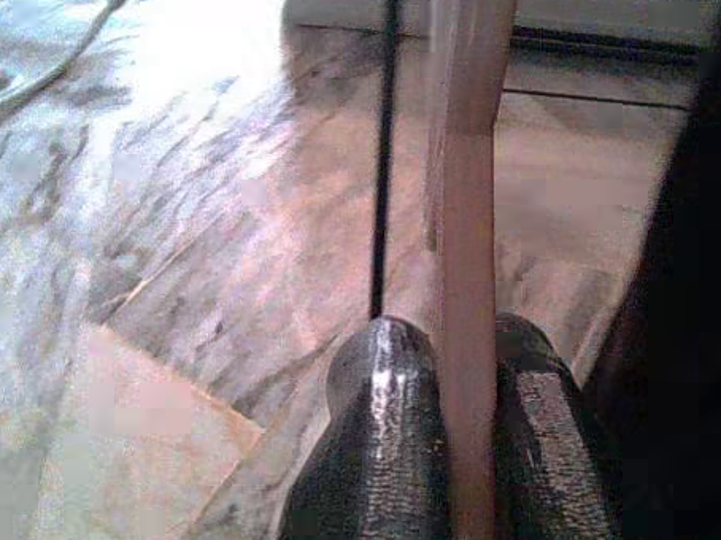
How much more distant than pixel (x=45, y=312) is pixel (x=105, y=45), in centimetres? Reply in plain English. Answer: Around 38.7 cm, I think.
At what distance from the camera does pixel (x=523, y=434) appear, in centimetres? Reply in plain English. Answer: Its depth is about 6.5 cm.
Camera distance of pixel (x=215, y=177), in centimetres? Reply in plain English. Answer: About 110.2 cm from the camera.
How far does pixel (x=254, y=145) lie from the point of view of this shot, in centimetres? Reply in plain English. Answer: Roughly 114.5 cm.
